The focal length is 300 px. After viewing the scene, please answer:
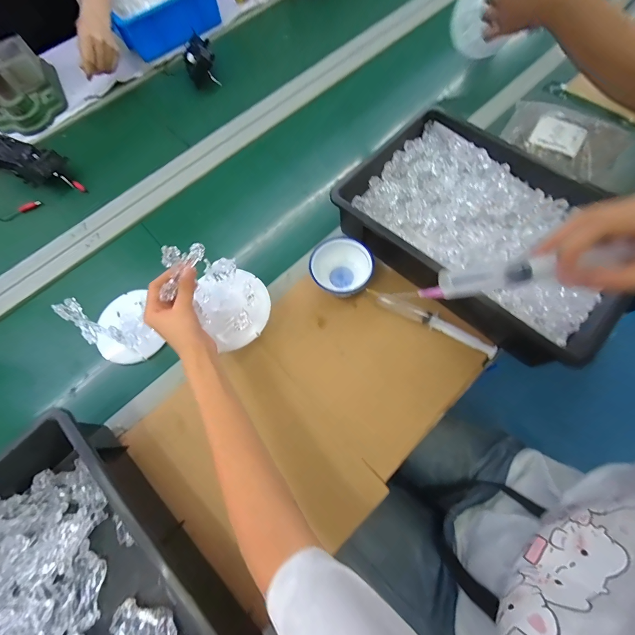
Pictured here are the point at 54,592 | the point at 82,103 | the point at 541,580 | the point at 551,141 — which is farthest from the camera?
the point at 82,103

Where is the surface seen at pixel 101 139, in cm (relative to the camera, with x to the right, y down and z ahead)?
(-53.9, -44.6, 75.7)

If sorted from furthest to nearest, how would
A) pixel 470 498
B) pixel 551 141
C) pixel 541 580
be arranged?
pixel 551 141 → pixel 470 498 → pixel 541 580

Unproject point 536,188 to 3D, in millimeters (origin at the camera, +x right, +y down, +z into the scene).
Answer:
(357, -211, 493)

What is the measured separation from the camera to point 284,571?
24.3 centimetres

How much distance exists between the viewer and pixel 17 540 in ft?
1.19

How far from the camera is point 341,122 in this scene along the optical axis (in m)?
1.11

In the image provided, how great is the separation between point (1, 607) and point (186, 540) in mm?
197

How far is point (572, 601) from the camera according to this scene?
0.23 metres

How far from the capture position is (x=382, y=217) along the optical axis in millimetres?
529

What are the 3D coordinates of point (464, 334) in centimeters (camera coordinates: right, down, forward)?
(22.2, 2.6, 45.8)

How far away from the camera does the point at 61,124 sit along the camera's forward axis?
2.379 ft

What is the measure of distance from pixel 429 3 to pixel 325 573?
1.40 meters

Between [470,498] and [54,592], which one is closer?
[54,592]

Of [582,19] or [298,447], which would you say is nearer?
[298,447]

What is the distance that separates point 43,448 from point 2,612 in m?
0.17

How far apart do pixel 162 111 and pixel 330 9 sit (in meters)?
0.68

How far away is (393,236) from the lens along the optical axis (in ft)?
1.44

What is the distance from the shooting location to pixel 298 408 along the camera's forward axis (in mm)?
439

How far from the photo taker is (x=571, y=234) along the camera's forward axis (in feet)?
0.76

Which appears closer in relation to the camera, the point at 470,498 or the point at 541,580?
the point at 541,580

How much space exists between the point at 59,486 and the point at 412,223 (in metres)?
0.65

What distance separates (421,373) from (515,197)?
331 millimetres
